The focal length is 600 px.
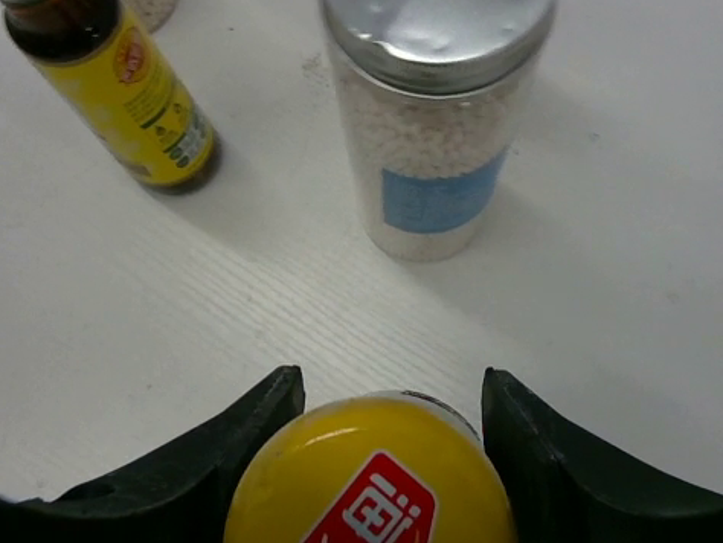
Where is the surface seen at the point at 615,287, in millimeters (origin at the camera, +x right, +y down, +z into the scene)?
(114, 7, 265)

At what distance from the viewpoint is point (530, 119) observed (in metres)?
0.29

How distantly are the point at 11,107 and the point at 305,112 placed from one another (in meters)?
0.15

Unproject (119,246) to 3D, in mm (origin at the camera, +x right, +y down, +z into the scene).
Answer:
(-111, -12, 283)

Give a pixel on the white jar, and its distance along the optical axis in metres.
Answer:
(435, 162), 0.178 metres

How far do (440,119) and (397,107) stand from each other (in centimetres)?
1.2

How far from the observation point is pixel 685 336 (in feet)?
0.84

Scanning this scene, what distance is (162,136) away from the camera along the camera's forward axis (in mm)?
244

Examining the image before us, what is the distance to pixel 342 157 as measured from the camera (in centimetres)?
28.9

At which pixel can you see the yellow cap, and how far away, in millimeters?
(369, 533), 75 millimeters

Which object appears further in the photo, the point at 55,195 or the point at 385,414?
the point at 55,195

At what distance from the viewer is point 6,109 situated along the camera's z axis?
0.31m

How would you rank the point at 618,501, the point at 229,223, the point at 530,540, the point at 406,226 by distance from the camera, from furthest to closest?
the point at 229,223 > the point at 406,226 > the point at 530,540 > the point at 618,501

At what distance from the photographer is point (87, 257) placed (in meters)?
0.28

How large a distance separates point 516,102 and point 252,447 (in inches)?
4.65

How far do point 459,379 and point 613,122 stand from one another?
0.14 m

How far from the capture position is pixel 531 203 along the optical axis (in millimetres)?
278

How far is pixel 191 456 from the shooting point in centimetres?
8.9

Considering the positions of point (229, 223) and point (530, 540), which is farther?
point (229, 223)
